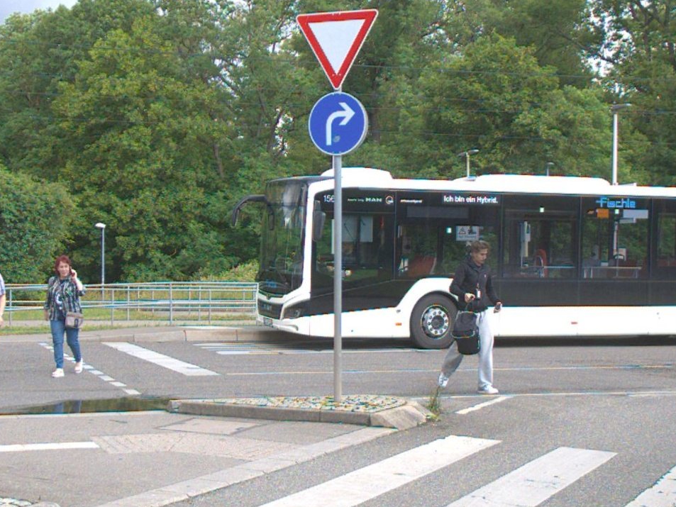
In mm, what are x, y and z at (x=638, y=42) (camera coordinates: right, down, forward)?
(20046, -13420, 78628)

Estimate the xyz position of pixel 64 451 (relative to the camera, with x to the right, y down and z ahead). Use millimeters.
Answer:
(-2155, 1487, 8886)

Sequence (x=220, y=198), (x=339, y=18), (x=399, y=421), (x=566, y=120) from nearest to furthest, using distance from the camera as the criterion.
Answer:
1. (x=399, y=421)
2. (x=339, y=18)
3. (x=566, y=120)
4. (x=220, y=198)

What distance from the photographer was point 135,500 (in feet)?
23.8

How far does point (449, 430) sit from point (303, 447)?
1.64 metres

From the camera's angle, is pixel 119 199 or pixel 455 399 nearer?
pixel 455 399

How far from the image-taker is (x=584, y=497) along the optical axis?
7824mm

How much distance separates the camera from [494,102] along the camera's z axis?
154ft

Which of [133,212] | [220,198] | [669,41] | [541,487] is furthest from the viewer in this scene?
[669,41]

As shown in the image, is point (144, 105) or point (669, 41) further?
point (669, 41)

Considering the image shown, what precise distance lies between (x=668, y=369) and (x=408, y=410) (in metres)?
7.07

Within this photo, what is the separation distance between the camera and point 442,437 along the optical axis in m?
10.1

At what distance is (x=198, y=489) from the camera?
301 inches

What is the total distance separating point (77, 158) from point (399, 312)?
48.4 m

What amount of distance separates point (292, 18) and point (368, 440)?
13.4 feet

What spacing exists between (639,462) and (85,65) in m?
60.0

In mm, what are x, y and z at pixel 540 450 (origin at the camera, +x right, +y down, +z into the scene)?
(1683, 1566, 9656)

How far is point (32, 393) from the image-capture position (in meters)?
13.1

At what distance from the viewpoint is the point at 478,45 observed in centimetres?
4990

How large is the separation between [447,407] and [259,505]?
5016mm

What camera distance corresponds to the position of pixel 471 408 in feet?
39.8

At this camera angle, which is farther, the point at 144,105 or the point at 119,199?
the point at 144,105

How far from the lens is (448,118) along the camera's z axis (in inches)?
1879
